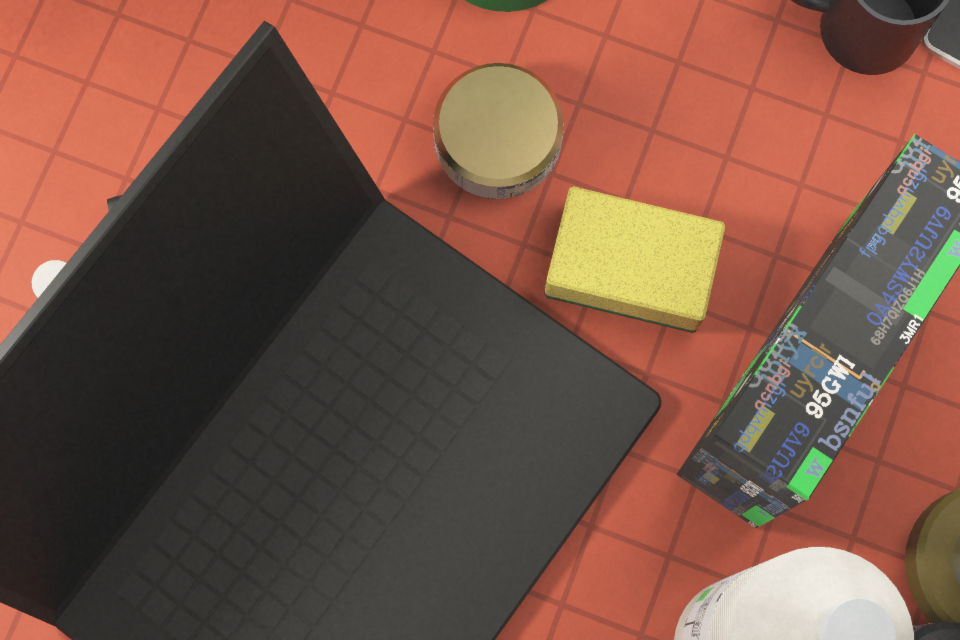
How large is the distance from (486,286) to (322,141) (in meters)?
0.153

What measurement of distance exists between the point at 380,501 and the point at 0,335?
272 millimetres

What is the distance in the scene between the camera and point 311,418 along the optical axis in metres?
1.017

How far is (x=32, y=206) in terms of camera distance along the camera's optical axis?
106.1 centimetres

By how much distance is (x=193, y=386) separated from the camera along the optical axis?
97.9cm

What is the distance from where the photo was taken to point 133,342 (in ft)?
2.973

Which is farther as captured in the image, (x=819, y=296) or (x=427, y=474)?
(x=427, y=474)

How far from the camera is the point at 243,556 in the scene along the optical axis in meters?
0.998

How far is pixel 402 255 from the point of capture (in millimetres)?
1042

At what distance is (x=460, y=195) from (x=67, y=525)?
1.080 feet

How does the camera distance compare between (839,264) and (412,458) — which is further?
(412,458)

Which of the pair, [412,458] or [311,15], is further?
[311,15]

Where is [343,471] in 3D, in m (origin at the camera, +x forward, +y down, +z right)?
(1.010, 0.095, -0.086)

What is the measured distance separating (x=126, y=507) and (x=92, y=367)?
0.135 m

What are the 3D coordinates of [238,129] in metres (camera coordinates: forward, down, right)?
(0.884, -0.105, -0.133)

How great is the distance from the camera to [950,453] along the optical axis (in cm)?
102.6

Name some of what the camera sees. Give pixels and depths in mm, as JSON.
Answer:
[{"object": "sponge", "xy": [634, 260], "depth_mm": 1013}, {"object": "can", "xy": [498, 130], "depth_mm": 1037}]

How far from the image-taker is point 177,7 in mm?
1093
